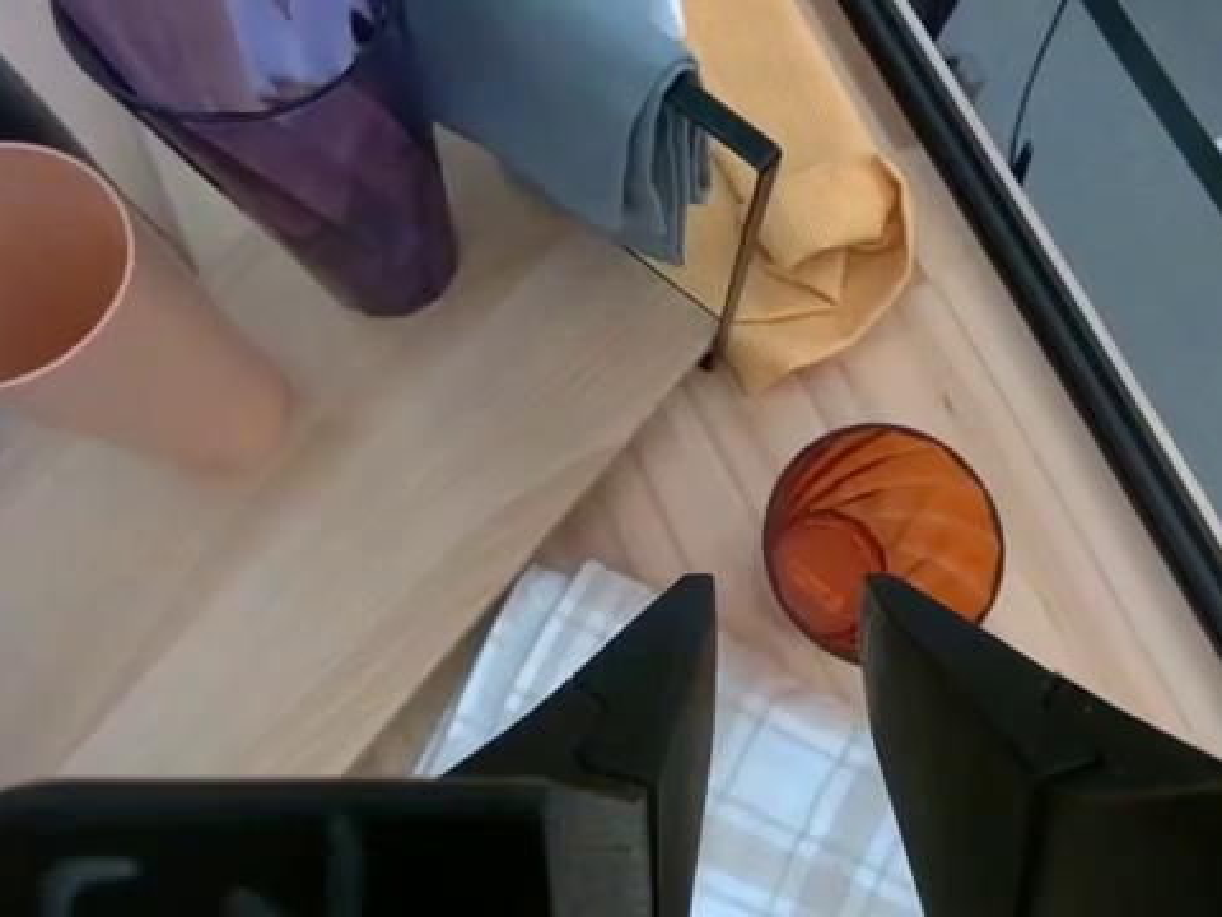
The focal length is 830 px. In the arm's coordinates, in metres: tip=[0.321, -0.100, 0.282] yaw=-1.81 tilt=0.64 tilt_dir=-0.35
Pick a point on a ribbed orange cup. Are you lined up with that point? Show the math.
Ribbed orange cup: at (882, 538)
Spot straight below the gripper: (697, 668)
Offset right in the image ≈ 0.091 m
Offset up in the image ≈ 0.063 m
Image right, in the arm's axes = (cos(yaw), sin(yaw)) = (cos(-1.81), sin(-1.81)) = (-0.237, -0.972)
Image up, in the arm's axes = (-sin(yaw), cos(yaw)) = (0.972, -0.237)
Move = offset right × image right + offset up × image up = 0.091 × (-0.237, -0.972) + 0.063 × (0.972, -0.237) = (0.040, -0.103) m
Goal = tip + move = (0.321, -0.100) + (0.040, -0.103) = (0.361, -0.203) m
Length of the move = √(0.040² + (-0.103)²) = 0.110 m
Lined up (within 0.02 m)? 0.110 ≥ 0.02, so no
